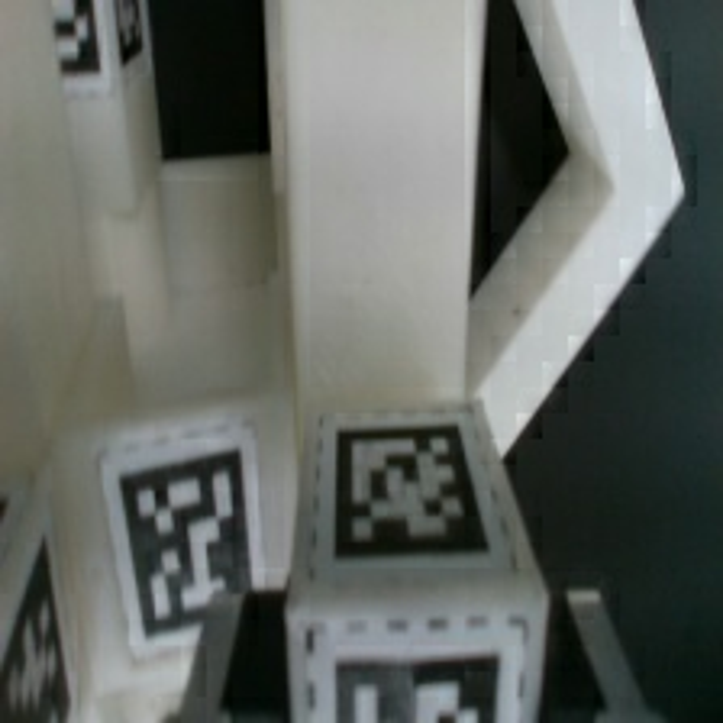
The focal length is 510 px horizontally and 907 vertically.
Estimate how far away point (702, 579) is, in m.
0.262
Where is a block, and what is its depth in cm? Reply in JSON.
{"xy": [182, 501], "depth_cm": 12.3}
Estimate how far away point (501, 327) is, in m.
0.181
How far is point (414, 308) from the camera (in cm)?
11.8
